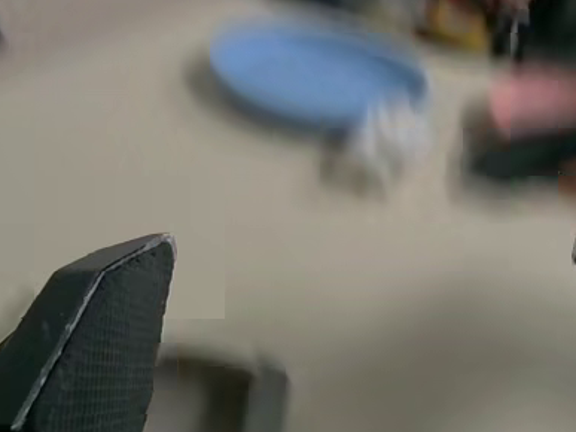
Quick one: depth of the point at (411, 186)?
roughly 38.2 centimetres

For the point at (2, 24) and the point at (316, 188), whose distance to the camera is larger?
the point at (2, 24)

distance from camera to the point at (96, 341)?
roughly 7.3 centimetres

